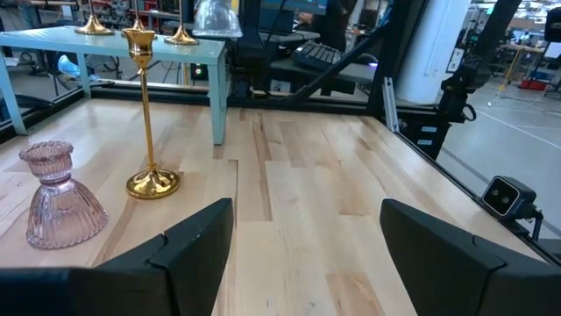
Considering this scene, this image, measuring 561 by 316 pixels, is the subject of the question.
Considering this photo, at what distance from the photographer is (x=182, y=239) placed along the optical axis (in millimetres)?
71

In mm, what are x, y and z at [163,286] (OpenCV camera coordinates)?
(-24, 25, 56)

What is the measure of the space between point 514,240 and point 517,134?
11.823ft

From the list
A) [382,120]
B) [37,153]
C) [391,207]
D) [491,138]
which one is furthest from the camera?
[491,138]

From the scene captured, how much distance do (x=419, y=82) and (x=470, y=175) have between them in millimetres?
1640

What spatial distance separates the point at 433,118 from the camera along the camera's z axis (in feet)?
2.522

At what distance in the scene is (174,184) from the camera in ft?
1.207

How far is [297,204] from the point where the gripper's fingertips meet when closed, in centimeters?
26.7

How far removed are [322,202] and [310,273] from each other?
0.401 feet

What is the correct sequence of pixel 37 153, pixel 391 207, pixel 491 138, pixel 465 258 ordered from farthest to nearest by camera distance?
pixel 491 138 > pixel 37 153 > pixel 391 207 > pixel 465 258

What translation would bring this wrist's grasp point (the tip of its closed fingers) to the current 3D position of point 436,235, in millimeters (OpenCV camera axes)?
(31, 1, -35)

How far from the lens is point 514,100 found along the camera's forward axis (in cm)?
425.0

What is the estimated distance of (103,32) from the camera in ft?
1.696

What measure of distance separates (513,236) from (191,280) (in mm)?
444

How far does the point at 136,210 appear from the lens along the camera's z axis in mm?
328

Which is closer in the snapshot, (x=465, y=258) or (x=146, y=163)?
(x=465, y=258)

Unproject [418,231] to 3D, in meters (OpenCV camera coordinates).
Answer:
(0.040, 0.021, 0.083)

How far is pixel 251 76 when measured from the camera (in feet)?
2.245

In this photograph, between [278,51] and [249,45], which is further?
[278,51]

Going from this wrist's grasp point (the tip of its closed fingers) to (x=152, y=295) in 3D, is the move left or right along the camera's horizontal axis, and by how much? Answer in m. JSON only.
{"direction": "left", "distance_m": 0.034}

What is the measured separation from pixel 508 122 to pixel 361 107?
12.177 ft

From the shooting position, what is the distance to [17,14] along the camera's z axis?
280.6 centimetres

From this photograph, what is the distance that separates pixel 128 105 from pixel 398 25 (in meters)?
0.636

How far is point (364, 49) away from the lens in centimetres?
71.9

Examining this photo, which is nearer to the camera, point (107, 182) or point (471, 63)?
point (107, 182)

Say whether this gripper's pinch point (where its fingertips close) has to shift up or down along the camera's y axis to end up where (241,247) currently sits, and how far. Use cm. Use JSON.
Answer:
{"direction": "down", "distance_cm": 7.1}

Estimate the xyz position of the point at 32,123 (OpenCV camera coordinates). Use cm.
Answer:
(-42.0, -6.2, 47.2)
